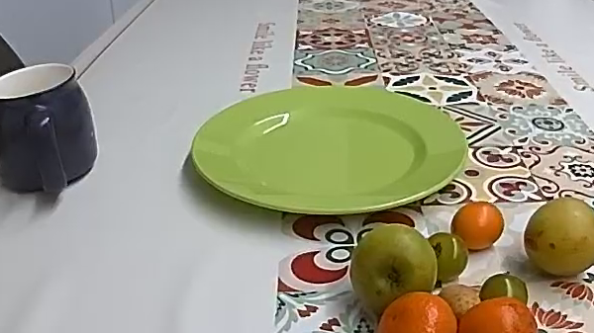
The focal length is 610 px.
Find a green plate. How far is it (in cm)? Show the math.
Position in the image: (301, 148)
Edge pixels: (191, 150), (466, 150)
Size in the image = 466 - 191 = 275 px
Physical size: about 21.8 cm
Distance from the camera = focal length * physical size / size in the image = 610 * 21.8 / 275 = 48.4 cm
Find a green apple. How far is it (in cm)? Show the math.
Position in the image: (395, 260)
Edge pixels: (351, 282), (430, 245)
Size in the image = sqrt((430 - 351)^2 + (282 - 245)^2) = 87 px
Physical size: about 4.7 cm
Distance from the camera = focal length * physical size / size in the image = 610 * 4.7 / 87 = 33.0 cm
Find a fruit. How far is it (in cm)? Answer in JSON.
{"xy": [559, 237], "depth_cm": 32.7}
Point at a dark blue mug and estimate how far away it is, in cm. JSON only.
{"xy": [37, 108], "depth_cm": 44.3}
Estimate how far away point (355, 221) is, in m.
0.420
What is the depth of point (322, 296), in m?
0.353
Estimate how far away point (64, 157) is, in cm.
47.3
